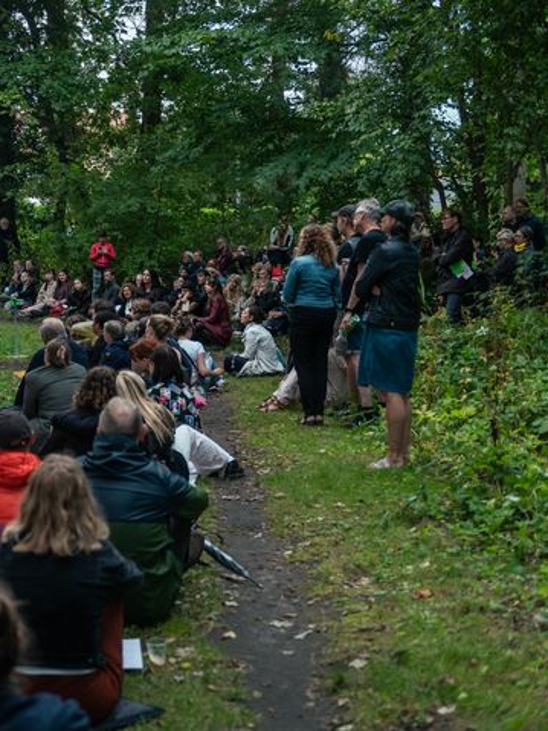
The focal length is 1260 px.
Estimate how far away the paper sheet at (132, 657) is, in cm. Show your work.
Endpoints: (132, 638), (134, 672)
True size ≈ 15.9 cm
Size in the image = √((134 - 132)² + (672 - 638)²) = 34 px
Depth = focal length × true size / size in the image = 1260 × 15.9 / 34 = 589.2 cm
